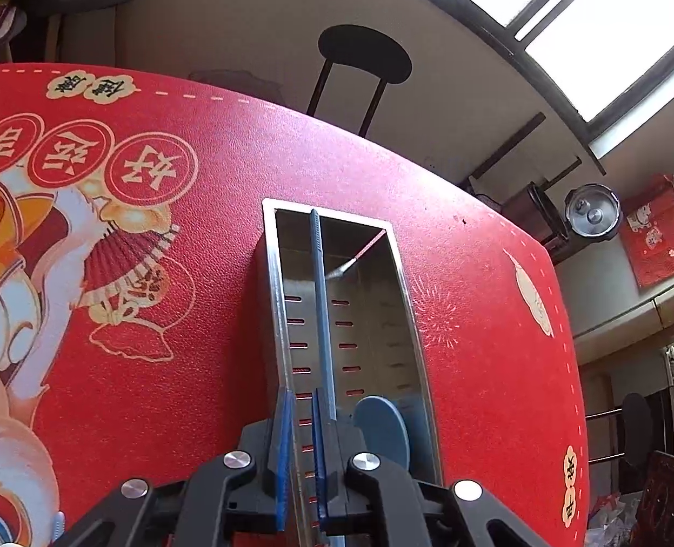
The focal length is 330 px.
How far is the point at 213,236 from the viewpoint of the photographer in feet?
0.689

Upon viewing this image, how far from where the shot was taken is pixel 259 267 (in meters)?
0.208

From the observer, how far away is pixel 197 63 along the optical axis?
0.818 meters

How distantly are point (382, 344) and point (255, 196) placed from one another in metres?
0.143

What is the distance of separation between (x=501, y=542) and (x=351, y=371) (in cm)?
16.4

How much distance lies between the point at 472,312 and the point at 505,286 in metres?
0.102

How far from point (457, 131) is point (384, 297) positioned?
1.130 m

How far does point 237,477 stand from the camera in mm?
67

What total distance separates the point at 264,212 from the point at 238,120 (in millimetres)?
152

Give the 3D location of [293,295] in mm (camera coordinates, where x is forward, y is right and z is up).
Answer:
(218, -29, -14)

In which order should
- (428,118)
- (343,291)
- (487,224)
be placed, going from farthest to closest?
(428,118) > (487,224) > (343,291)

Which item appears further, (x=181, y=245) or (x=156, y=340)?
(x=181, y=245)

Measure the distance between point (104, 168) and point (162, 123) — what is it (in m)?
0.072

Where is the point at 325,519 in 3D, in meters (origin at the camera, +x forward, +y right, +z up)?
(0.061, -0.001, -0.056)

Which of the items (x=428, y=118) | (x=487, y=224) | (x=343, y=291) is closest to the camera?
(x=343, y=291)

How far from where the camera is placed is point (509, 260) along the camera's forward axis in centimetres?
41.6

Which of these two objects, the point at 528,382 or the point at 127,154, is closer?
the point at 127,154

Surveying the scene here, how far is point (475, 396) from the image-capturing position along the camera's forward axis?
0.264 metres

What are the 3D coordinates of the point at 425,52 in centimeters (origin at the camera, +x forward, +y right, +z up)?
(84.6, 29.2, 69.3)

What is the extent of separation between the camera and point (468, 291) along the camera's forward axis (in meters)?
0.325

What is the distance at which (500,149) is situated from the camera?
3.821 feet

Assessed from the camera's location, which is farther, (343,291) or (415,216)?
(415,216)

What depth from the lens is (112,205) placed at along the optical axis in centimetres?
18.2
